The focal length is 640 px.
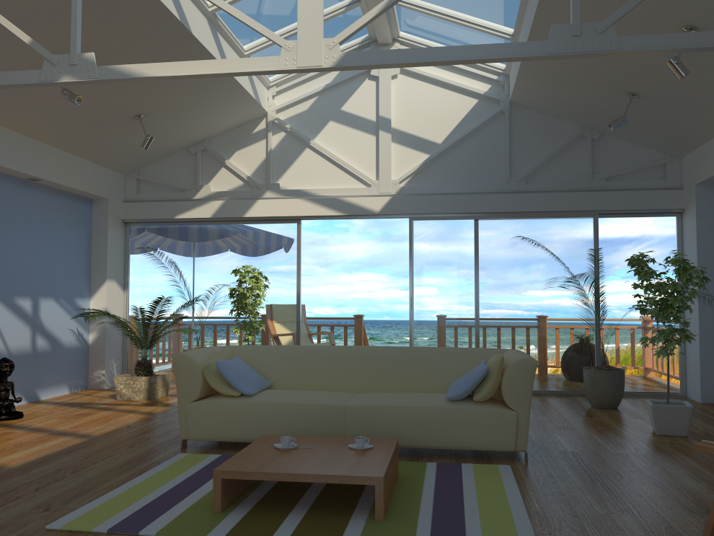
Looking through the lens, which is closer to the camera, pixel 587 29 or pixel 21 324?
pixel 587 29

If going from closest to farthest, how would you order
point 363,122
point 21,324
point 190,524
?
point 190,524 < point 21,324 < point 363,122

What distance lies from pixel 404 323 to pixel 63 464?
406 inches

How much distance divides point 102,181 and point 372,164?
310 cm

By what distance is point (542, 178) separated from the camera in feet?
23.4

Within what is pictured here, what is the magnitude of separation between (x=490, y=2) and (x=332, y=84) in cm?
227

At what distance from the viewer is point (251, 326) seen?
6863mm

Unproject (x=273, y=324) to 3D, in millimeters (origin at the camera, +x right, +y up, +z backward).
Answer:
(-979, -661, -7510)

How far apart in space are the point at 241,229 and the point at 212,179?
0.71 meters

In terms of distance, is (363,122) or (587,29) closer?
(587,29)

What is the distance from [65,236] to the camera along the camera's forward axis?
6.95 m

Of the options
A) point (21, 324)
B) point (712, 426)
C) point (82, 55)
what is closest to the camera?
point (82, 55)

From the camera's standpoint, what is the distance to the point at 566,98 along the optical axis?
646 centimetres

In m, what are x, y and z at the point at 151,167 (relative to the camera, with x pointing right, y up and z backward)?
(-2.52, 1.23, -7.82)

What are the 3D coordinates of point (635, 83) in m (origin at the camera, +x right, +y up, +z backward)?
(2.40, 1.60, -5.54)

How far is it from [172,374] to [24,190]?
2.69 m

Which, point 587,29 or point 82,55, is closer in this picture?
point 587,29

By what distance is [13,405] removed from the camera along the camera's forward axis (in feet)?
17.9

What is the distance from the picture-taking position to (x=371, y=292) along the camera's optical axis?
13.9m

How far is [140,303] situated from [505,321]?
434 centimetres

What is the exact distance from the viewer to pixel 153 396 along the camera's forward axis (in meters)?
6.56

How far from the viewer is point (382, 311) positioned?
1387 cm

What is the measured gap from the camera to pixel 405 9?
6.60m
